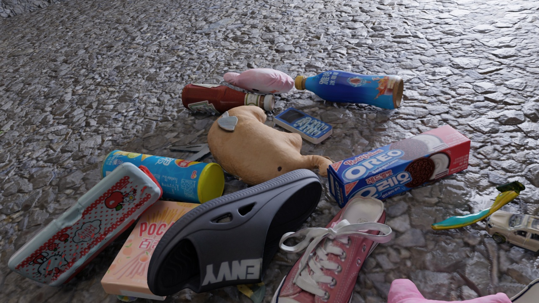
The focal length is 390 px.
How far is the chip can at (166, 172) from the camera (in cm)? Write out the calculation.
Edges: (101, 169), (224, 185)
Physical span across the view ≈ 21.0 cm
Span in pixels = √((224 − 101)² + (185 − 169)²) = 124 px
Distance = focal length × physical span ÷ span in pixels = 390 × 21.0 ÷ 124 = 66.0 cm
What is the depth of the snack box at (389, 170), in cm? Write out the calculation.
Edges: (328, 190), (470, 141)
Physical span across the view ≈ 22.5 cm
Span in pixels = √((470 − 328)² + (190 − 141)²) = 150 px
Distance = focal length × physical span ÷ span in pixels = 390 × 22.5 ÷ 150 = 58.5 cm
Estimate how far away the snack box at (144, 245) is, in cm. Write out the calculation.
Edges: (164, 201), (130, 296)
Physical span across the view ≈ 14.3 cm
Span in pixels = √((164 − 130)² + (296 − 201)²) = 101 px
Distance = focal length × physical span ÷ span in pixels = 390 × 14.3 ÷ 101 = 55.2 cm
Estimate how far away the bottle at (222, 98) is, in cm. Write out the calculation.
Edges: (181, 96), (274, 104)
Physical span across the view ≈ 20.3 cm
Span in pixels = √((274 − 181)² + (104 − 96)²) = 93 px
Distance = focal length × physical span ÷ span in pixels = 390 × 20.3 ÷ 93 = 85.1 cm
